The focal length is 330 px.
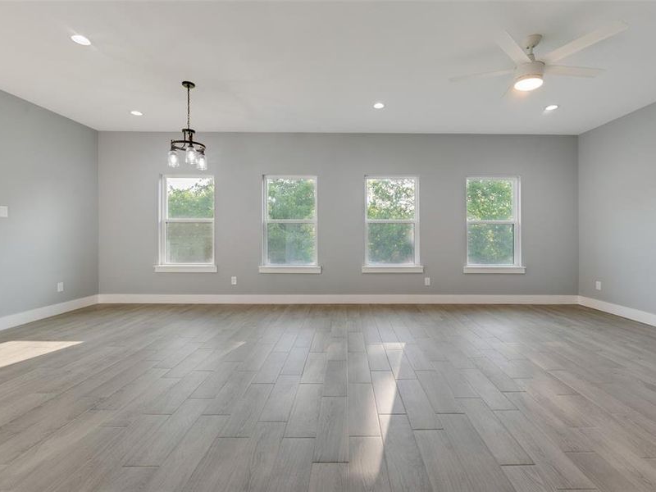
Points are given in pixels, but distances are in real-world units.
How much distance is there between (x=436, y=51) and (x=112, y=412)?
12.4 feet

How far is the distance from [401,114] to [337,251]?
7.57 feet

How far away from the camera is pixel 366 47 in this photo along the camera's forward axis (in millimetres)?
2974

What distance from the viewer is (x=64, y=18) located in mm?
2709

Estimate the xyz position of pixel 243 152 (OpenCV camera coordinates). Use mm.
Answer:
(-1393, -1565, 5514)

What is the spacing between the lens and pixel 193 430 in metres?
1.85

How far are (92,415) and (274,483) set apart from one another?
1.34 metres

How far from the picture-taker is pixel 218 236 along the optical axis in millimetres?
5551

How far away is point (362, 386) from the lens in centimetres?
237

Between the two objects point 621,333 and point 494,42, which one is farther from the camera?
point 621,333

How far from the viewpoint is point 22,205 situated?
14.2 ft

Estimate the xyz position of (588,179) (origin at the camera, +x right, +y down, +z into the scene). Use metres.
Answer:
(4.19, -1.06, 5.16)

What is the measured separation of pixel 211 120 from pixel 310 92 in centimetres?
185

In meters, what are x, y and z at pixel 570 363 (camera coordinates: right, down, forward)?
(2.09, 1.01, 2.77)

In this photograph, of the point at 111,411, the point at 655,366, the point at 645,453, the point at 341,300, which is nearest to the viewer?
the point at 645,453

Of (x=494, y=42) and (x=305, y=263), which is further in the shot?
(x=305, y=263)

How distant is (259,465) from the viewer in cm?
155

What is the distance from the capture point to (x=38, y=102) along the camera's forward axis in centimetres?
439

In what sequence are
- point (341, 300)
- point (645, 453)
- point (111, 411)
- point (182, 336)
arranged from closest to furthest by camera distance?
point (645, 453) < point (111, 411) < point (182, 336) < point (341, 300)

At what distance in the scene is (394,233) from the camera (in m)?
5.53

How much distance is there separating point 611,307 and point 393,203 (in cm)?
356

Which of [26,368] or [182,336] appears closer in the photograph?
[26,368]

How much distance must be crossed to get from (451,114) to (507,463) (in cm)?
424
